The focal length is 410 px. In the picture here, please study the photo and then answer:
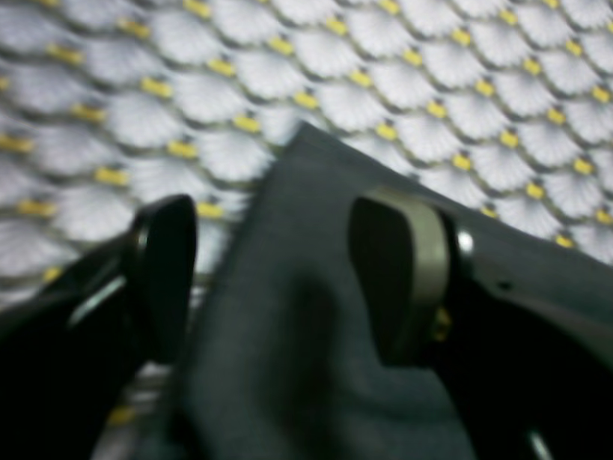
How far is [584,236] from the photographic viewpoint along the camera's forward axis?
0.195 meters

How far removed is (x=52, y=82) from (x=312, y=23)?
0.110 metres

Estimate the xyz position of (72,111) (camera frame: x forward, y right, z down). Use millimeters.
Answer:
(153, -90, -45)

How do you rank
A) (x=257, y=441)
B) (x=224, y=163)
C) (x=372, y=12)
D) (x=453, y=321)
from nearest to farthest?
(x=453, y=321) < (x=257, y=441) < (x=224, y=163) < (x=372, y=12)

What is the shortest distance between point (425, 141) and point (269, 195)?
0.076 meters

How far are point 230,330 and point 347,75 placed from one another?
119mm

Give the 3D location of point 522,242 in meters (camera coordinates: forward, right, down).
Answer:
(0.184, 0.095, 0.006)

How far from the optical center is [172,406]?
0.139 m

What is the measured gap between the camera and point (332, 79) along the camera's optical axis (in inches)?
7.11

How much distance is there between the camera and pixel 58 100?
0.152m

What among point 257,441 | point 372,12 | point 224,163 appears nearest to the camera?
point 257,441

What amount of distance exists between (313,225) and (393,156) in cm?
5.0

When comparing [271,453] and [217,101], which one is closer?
[271,453]

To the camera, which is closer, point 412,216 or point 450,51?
point 412,216

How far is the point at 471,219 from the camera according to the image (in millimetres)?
181

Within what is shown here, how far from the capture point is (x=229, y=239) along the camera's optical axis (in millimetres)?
157

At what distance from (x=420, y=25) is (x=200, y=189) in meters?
0.129

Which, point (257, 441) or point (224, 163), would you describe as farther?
point (224, 163)

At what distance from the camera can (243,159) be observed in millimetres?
165

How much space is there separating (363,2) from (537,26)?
0.091 metres

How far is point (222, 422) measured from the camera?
137 mm

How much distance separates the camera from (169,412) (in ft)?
0.453

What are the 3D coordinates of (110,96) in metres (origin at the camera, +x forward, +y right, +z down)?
(0.157, -0.077, -0.052)
